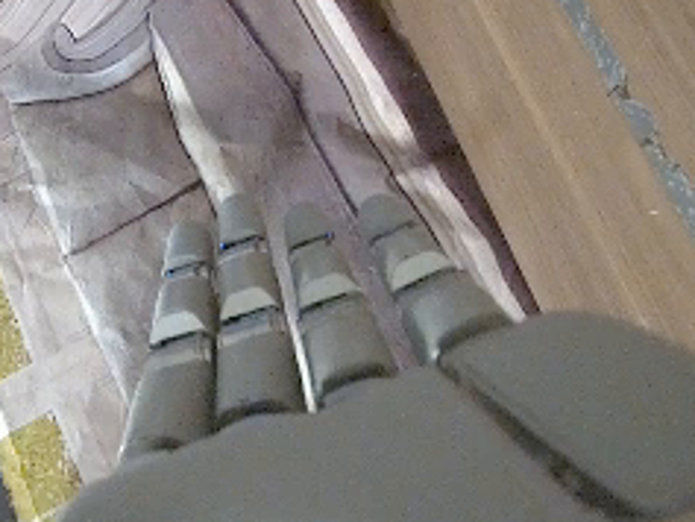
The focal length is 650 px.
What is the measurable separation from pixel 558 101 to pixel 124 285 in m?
0.367

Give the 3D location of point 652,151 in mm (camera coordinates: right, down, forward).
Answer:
(124, -43, 322)

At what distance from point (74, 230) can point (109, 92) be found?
0.527 ft

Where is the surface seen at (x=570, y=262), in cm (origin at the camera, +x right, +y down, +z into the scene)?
(13.4, 0.1, 46.7)

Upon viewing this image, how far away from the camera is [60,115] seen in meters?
0.630

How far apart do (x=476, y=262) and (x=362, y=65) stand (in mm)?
193

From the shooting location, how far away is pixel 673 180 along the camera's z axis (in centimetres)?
31.8

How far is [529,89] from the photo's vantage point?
0.420 meters

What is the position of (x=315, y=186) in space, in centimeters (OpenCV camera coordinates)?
(-3.5, -6.6, 63.4)

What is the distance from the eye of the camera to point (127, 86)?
657 mm

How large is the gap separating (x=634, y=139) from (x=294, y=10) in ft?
1.259

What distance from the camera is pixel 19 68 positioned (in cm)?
65.6

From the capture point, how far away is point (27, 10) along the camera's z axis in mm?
647

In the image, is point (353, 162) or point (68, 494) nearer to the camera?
point (68, 494)

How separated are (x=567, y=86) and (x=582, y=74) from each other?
18 mm

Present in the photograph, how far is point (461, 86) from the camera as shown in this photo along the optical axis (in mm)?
533

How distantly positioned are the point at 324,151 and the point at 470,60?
0.606 feet

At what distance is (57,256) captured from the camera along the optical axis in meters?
0.563

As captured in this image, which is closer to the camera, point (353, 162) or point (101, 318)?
point (101, 318)

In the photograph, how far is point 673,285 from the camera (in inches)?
13.98
